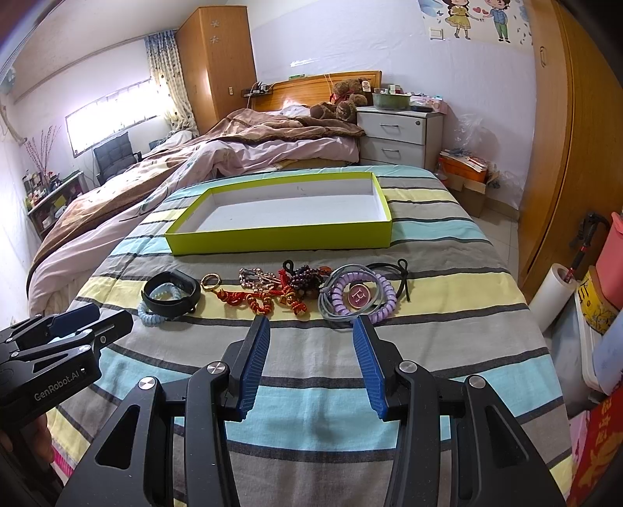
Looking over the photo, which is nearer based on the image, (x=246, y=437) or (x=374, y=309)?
(x=246, y=437)

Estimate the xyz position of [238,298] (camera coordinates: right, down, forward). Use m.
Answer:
(-0.066, 0.034, 0.212)

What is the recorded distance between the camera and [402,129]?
1008 millimetres

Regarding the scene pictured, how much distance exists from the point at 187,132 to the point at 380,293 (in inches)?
115.23

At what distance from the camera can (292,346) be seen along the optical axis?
0.568 ft

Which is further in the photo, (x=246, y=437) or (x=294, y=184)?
(x=294, y=184)

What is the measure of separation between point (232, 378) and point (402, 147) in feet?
4.22

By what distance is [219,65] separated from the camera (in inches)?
65.43

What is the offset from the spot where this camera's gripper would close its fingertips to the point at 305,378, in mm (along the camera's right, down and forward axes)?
(-4, 43, 21)

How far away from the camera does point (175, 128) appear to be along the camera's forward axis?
2.19 meters

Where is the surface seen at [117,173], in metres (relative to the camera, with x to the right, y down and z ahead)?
(-1.937, -0.891, 1.716)

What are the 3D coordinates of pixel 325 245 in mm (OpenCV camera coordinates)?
(17, -18, 257)

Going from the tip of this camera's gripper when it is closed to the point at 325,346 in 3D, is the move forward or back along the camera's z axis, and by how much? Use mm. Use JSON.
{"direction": "forward", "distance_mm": 41}

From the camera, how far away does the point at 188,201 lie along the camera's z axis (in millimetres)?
443

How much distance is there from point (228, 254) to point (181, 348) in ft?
0.43

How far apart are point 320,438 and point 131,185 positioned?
53.20 inches

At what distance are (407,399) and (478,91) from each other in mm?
1666

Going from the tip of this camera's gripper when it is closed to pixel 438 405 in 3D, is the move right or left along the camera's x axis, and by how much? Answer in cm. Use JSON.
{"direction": "right", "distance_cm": 3.8}

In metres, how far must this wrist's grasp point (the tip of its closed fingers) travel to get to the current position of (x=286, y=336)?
0.06

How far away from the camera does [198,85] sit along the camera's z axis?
72.92 inches

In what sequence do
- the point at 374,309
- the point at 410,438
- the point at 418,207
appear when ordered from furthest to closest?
1. the point at 418,207
2. the point at 374,309
3. the point at 410,438

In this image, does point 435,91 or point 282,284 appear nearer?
point 282,284

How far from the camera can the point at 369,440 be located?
111 mm

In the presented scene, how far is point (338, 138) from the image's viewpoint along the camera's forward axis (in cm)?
110.4

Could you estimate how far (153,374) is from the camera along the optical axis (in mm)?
156

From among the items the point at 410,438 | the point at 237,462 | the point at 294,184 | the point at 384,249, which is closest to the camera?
the point at 410,438

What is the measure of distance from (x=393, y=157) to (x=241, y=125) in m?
1.29
